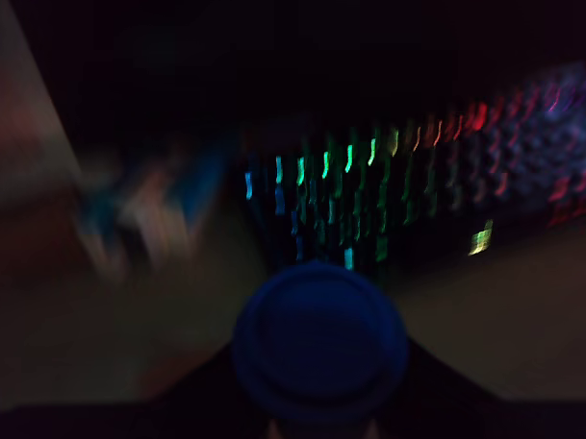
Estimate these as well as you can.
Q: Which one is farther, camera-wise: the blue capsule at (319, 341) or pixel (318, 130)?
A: pixel (318, 130)
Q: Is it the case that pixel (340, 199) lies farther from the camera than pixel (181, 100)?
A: Yes.
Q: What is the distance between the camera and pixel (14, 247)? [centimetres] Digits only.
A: 25.9
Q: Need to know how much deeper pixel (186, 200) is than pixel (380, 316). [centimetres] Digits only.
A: 18.4
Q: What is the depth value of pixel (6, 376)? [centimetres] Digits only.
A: 24.0
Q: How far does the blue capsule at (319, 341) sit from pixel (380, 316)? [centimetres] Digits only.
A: 1.5
